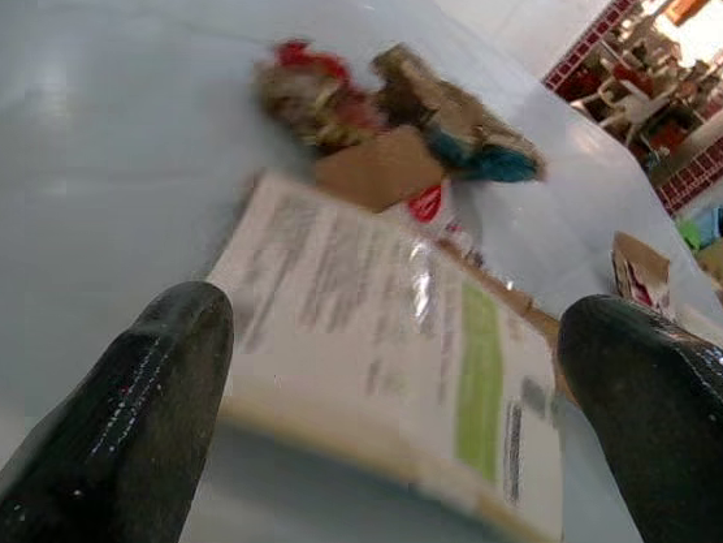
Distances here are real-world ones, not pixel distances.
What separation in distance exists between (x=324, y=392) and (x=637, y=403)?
0.092m

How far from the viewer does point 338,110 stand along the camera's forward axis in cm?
25.9

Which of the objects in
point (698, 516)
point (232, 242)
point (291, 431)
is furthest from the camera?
point (232, 242)

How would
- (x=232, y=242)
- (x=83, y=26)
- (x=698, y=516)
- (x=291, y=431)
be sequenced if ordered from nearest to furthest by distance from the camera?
(x=698, y=516) → (x=291, y=431) → (x=232, y=242) → (x=83, y=26)

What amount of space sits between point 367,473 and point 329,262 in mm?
74

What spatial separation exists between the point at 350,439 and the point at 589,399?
73mm

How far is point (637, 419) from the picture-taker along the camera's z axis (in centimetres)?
7.9

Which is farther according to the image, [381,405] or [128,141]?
[128,141]

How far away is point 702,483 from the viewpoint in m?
0.066

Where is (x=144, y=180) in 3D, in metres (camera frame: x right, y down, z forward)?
(-0.079, -0.033, 0.192)

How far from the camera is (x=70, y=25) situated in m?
0.227

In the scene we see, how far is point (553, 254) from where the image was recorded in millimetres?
376

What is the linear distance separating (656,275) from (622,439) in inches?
15.70

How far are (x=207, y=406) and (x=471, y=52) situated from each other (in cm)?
65.0

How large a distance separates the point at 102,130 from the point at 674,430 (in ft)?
0.657

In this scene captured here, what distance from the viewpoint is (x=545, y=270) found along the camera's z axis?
1.147 feet

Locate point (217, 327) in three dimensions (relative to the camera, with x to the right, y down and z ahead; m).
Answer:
(-0.026, 0.010, 0.094)

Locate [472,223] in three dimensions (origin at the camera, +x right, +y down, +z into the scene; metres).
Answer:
(0.069, -0.030, 0.330)

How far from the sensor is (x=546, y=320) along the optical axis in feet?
0.904

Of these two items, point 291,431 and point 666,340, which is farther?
point 291,431

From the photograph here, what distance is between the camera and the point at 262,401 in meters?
0.142

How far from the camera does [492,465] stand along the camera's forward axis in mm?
173

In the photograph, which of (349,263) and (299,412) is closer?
(299,412)
